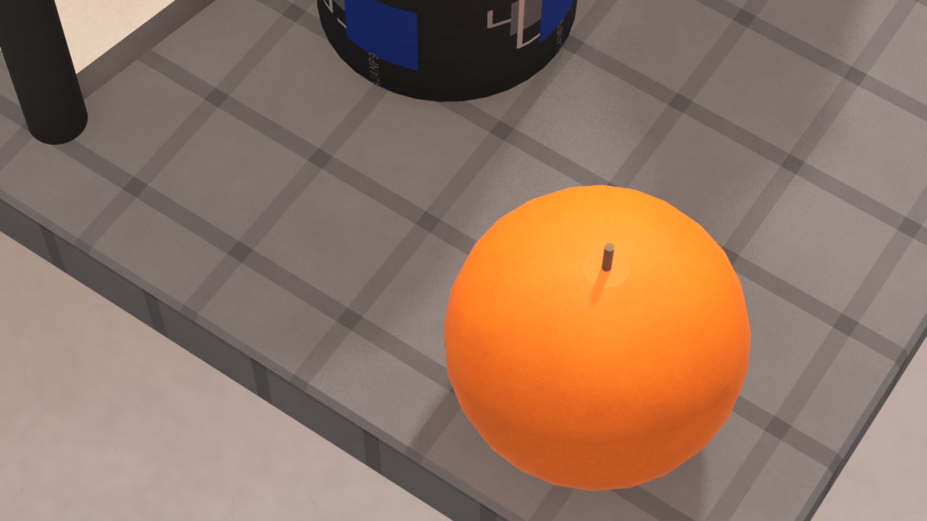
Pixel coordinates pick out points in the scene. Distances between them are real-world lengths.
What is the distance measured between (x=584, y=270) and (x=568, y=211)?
2.1 centimetres

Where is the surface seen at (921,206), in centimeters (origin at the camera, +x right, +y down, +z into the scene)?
(13.9, -1.6, 57.2)

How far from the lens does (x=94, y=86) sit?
0.589m

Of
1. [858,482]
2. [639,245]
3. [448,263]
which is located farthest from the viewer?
[858,482]

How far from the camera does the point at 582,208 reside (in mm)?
487

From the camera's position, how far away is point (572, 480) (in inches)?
19.28

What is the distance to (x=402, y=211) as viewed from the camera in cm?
57.0

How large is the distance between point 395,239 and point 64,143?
109 mm

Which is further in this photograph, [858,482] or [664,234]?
[858,482]

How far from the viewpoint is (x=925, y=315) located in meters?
0.553

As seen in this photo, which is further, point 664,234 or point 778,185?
point 778,185

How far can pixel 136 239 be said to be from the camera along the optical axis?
1.851 ft

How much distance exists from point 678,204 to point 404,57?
0.309 feet

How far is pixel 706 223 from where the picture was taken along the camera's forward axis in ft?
1.865

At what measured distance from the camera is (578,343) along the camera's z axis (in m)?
0.467

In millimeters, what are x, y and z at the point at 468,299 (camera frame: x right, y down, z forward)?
(1, 10, 487)

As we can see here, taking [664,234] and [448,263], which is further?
[448,263]

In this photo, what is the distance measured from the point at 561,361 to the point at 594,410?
0.049 ft

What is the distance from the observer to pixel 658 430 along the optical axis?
0.475 meters

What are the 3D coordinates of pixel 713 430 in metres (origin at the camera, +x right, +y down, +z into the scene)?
(0.065, 0.045, 0.492)

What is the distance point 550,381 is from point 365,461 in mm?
104

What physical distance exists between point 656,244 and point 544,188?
0.100m

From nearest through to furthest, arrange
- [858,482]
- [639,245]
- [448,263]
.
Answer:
1. [639,245]
2. [448,263]
3. [858,482]
